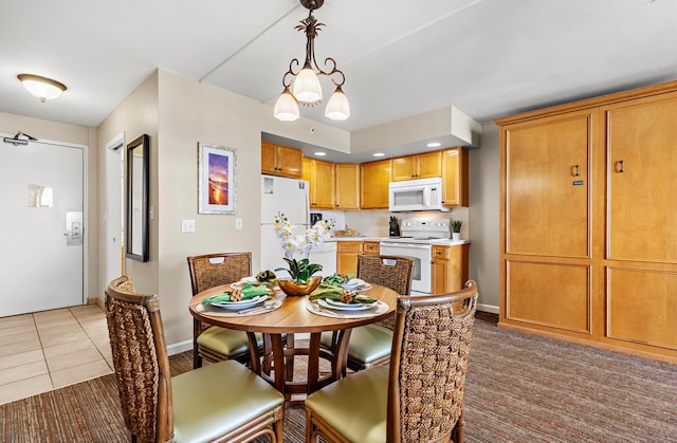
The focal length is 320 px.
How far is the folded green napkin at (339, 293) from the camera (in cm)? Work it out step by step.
Opposite edges: (310, 294), (376, 300)
Physical size: about 33.4 cm
Apparent size = sqrt((376 - 310)^2 + (300 - 294)^2) = 66 px
Depth = focal length * physical size / apparent size = 320 * 33.4 / 66 = 161.9 cm
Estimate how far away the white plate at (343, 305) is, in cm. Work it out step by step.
Opposite edges: (317, 303), (377, 305)
Physical size: about 27.1 cm
Apparent size = sqrt((377 - 317)^2 + (305 - 303)^2) = 60 px
Depth = focal length * physical size / apparent size = 320 * 27.1 / 60 = 144.5 cm
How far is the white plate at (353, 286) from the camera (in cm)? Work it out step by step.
Opposite edges: (339, 286), (372, 286)
Physical size: about 19.3 cm
Apparent size = 372 - 339 = 33 px
Depth = focal length * physical size / apparent size = 320 * 19.3 / 33 = 187.2 cm
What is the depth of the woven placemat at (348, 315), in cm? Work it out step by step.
Opposite edges: (306, 309), (389, 309)
Physical size: about 36.9 cm
Apparent size = 389 - 306 = 83 px
Depth = focal length * physical size / apparent size = 320 * 36.9 / 83 = 142.3 cm
